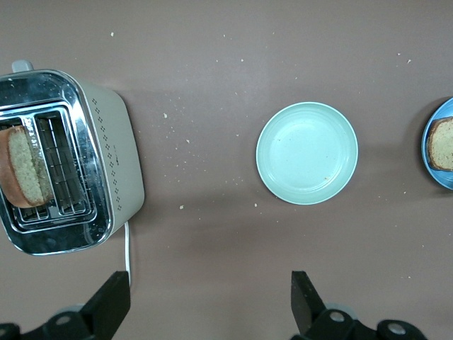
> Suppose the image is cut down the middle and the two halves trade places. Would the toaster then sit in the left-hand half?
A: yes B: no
B
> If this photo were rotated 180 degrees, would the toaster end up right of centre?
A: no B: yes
B
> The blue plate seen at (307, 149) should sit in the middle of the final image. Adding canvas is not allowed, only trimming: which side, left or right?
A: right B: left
B
